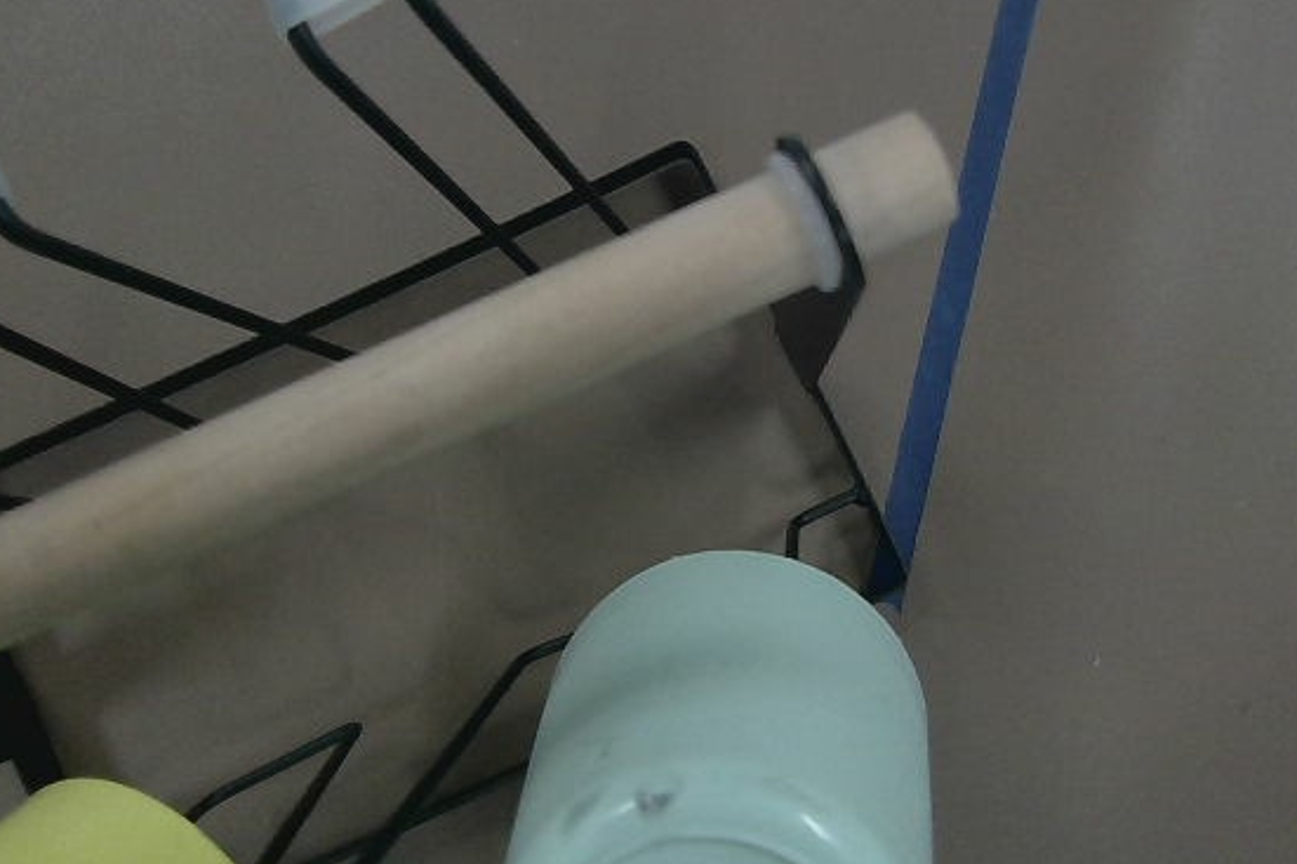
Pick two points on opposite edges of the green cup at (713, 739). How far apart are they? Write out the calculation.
Real size ≈ 6.1 cm
Endpoints: (537, 739), (926, 739)
Size in pixels = 926 − 537 = 389 px
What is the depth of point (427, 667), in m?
0.29
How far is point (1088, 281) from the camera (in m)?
0.30
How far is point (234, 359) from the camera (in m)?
0.30
